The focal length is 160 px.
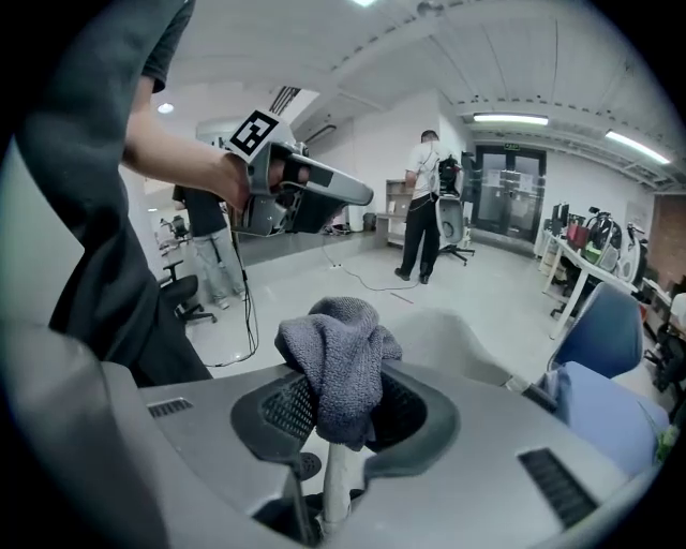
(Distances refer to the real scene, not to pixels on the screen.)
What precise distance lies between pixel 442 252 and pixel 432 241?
57.88 inches

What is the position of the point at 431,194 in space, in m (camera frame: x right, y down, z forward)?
(0.838, -0.828, 1.420)

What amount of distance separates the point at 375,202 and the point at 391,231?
0.698m

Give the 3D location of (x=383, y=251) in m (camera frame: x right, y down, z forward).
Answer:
(0.689, -0.500, 3.068)

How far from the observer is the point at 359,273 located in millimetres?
2245

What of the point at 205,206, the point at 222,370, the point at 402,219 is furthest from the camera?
the point at 402,219

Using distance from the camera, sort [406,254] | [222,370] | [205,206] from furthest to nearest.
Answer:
[406,254], [205,206], [222,370]

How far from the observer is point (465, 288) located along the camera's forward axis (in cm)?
175.2

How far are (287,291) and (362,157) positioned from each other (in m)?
3.129

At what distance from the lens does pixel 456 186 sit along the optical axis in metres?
1.277

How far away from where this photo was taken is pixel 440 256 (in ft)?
9.010

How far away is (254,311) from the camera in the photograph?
5.168 ft

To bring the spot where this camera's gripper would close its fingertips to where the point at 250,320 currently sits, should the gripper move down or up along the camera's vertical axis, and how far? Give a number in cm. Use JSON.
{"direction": "down", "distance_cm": 37.0}

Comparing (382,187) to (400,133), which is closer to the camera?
(400,133)

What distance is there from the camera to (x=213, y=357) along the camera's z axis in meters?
1.020

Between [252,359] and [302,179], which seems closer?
[302,179]

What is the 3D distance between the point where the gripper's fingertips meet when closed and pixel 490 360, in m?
0.397

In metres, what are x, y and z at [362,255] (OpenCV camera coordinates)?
(0.276, -0.387, 2.875)

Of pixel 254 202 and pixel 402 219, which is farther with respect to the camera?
pixel 402 219

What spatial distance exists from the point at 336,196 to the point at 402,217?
289.5 cm

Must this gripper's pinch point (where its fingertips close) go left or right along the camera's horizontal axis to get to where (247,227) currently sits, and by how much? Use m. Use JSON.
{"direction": "left", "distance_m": 0.126}

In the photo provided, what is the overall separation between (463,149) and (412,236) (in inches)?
109.89

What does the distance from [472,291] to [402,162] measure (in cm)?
237.1

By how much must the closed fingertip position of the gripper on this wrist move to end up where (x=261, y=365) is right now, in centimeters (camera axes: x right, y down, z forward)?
(-61.4, 57.7, 90.2)

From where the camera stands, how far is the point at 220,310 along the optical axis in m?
1.567

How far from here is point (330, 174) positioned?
0.167 metres

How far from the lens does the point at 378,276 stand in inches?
85.43
